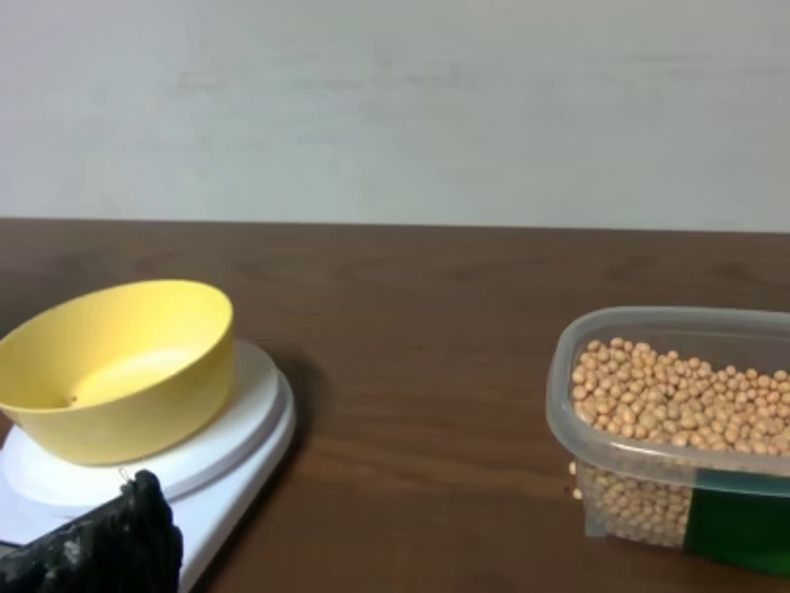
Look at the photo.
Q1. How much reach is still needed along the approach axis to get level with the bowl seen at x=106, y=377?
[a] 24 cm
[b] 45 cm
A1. [a]

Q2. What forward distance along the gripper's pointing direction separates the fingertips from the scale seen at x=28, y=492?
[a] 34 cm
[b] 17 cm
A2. [b]

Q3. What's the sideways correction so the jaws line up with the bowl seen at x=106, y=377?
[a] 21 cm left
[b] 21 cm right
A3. [a]

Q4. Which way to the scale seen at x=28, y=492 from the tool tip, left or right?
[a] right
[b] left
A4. [b]

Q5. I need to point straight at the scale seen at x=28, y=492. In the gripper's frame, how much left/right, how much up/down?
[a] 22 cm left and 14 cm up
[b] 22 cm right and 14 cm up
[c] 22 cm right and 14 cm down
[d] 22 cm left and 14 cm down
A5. [d]

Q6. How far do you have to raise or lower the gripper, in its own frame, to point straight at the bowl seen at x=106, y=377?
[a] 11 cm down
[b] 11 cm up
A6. [a]

